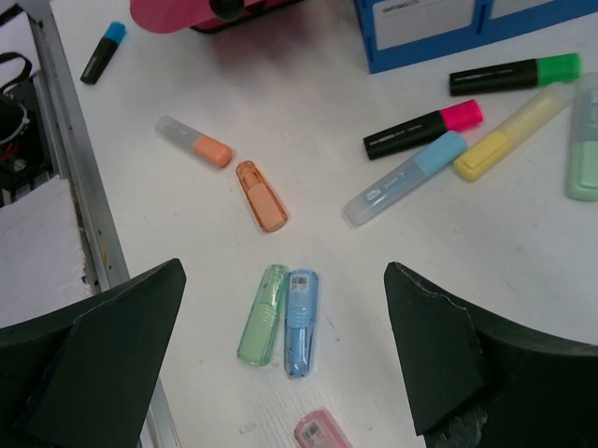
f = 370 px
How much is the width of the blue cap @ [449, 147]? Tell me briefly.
For the blue cap @ [449, 147], the width is 0.9 inches.
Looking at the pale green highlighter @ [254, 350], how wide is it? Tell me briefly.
In reality, the pale green highlighter @ [254, 350] is 1.0 inches wide.
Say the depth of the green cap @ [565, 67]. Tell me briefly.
The camera is separated from the green cap @ [565, 67] by 12.3 inches.
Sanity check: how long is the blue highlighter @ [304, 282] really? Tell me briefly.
The estimate for the length of the blue highlighter @ [304, 282] is 3.4 inches.
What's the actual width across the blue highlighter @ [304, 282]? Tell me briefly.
In reality, the blue highlighter @ [304, 282] is 0.9 inches wide.
